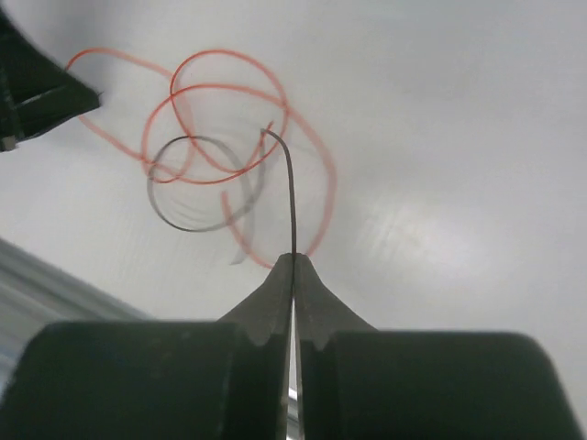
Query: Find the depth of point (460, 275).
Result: Around 28.2 cm
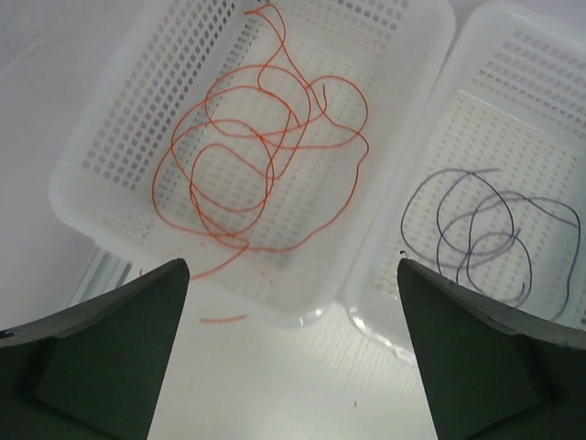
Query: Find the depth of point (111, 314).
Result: Around 9.0 cm
